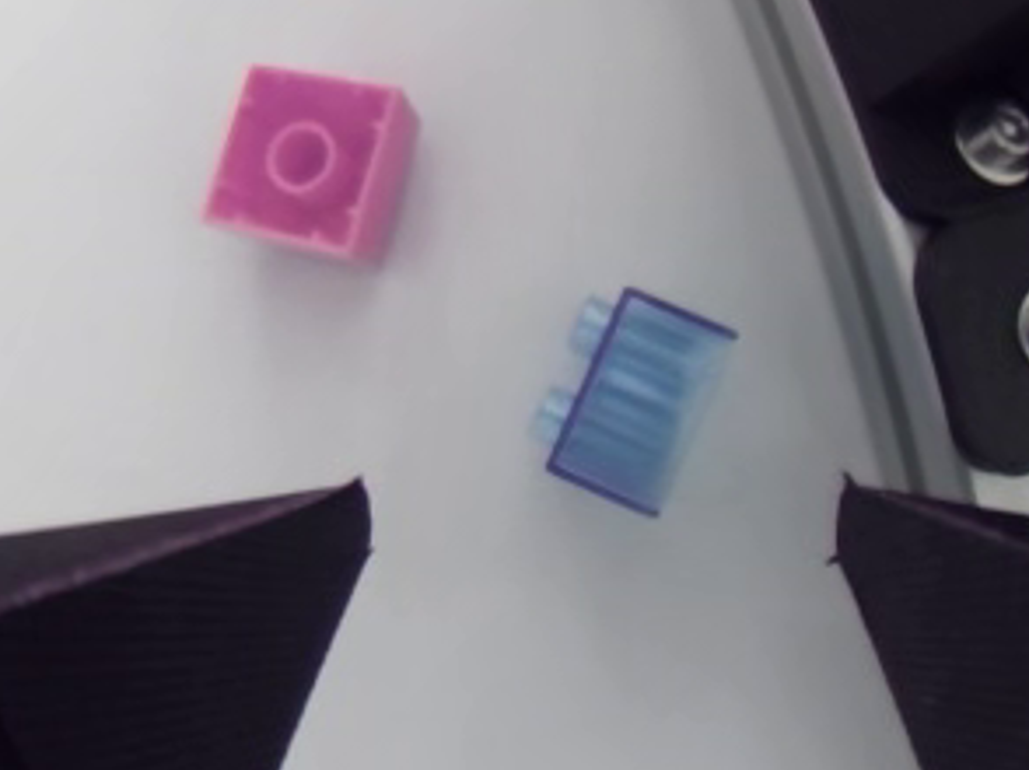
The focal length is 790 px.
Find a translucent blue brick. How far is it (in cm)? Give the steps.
Location: (635, 393)
Endpoints: (587, 487), (668, 304)
Apparent size = sqrt((668 - 587)^2 + (487 - 304)^2) = 200 px
True size ≈ 3.1 cm
Distance = focal length * true size / apparent size = 790 * 3.1 / 200 = 12.2 cm
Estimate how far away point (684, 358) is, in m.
0.120
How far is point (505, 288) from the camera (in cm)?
15.3
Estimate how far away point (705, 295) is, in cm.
15.3
